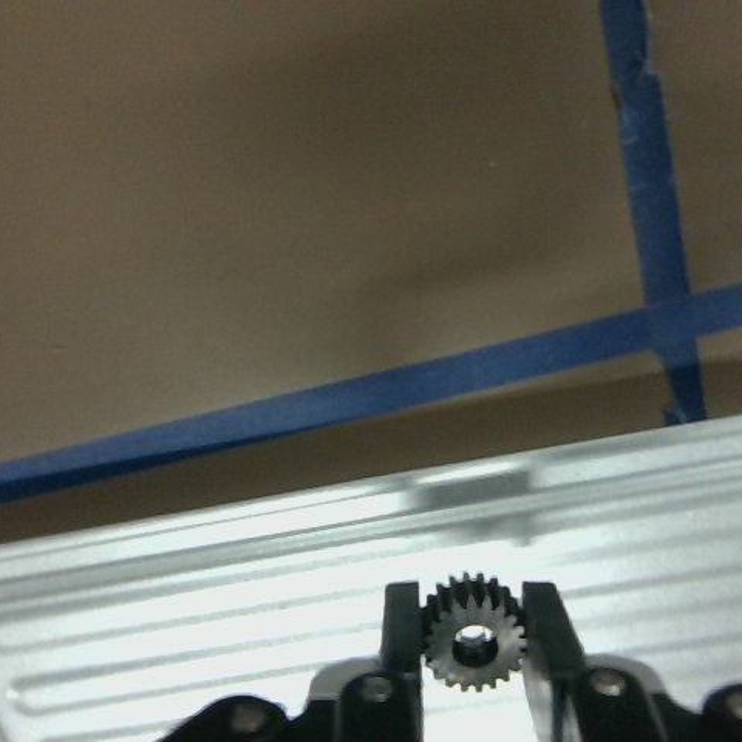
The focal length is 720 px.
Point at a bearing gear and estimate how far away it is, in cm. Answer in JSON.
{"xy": [473, 634], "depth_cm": 14.0}
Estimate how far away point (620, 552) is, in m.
0.18
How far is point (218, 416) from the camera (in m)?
0.17
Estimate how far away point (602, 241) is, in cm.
15.8
